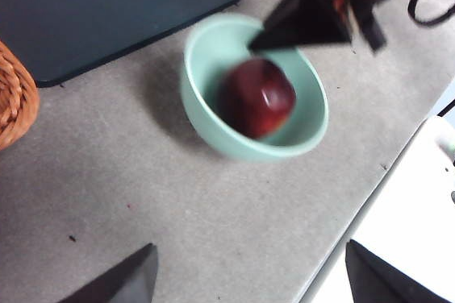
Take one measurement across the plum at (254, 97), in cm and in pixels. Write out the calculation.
Actual size ≈ 6.3 cm
Edge pixels: (228, 71), (282, 125)
Apparent size = sqrt((282 - 228)^2 + (125 - 71)^2) = 76 px
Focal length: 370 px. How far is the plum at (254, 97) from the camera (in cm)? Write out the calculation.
Distance from the camera = focal length * actual size / apparent size = 370 * 6.3 / 76 = 30.7 cm
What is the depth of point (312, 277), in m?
0.322
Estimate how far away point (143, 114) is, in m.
0.311
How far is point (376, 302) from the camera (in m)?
0.097
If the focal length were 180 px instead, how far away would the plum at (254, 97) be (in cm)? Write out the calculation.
Distance from the camera = focal length * actual size / apparent size = 180 * 6.3 / 76 = 14.9 cm
